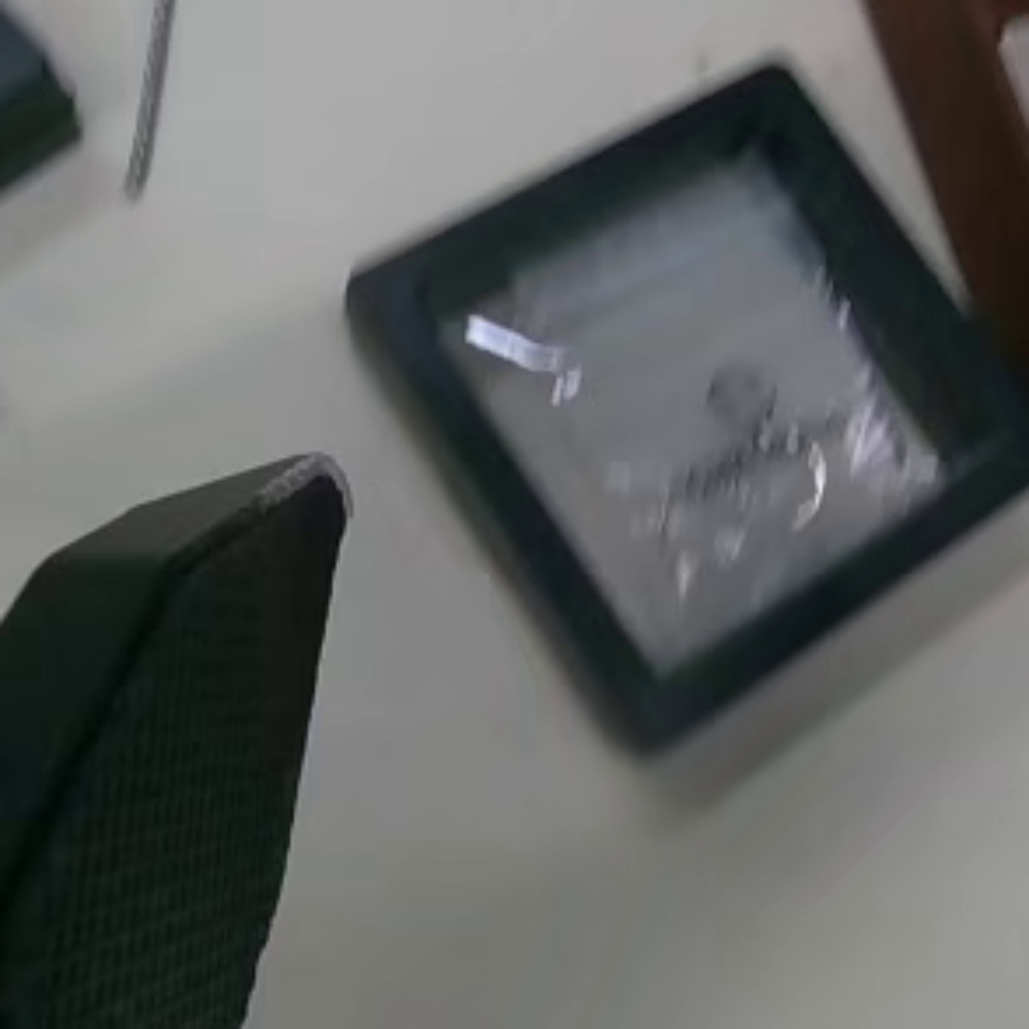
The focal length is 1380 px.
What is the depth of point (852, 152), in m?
0.19
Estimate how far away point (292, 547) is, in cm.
9.2
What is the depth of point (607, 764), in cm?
17.2
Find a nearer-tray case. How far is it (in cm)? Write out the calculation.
Pixel: (698, 390)
Edge pixels: (557, 169), (846, 620)
Size in pixels = √((846 − 557)² + (620 − 169)²) = 536 px
Actual size ≈ 6.8 cm
Depth = focal length × actual size / size in pixels = 1380 × 6.8 / 536 = 17.5 cm
